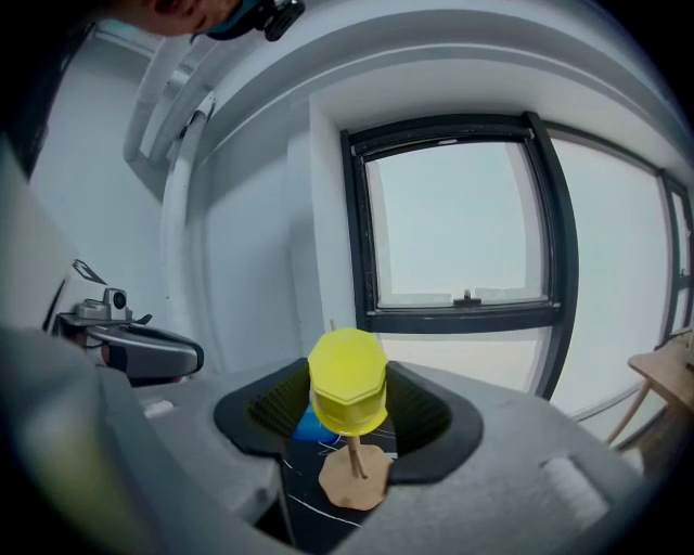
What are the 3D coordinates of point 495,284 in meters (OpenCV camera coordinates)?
(0.626, 0.029, 0.565)

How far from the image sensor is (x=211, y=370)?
34.84 inches

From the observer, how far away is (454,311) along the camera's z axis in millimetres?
585

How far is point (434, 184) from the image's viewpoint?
0.611 metres

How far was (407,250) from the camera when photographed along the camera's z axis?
0.697m

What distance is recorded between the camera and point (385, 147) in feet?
1.957

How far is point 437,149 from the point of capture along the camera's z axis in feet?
1.880

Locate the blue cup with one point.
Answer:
(312, 427)

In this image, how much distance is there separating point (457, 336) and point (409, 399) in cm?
73.3

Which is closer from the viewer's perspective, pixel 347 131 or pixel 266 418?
pixel 266 418

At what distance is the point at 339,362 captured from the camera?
9.0cm

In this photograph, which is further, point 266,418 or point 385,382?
point 385,382

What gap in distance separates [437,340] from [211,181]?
1.421m

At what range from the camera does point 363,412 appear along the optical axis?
3.28 inches

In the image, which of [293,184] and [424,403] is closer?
[424,403]

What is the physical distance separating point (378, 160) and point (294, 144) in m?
0.418

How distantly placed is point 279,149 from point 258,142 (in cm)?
16.7

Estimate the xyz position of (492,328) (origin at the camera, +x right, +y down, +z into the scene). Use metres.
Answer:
(0.580, 0.206, 0.518)

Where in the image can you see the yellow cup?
[347, 382]
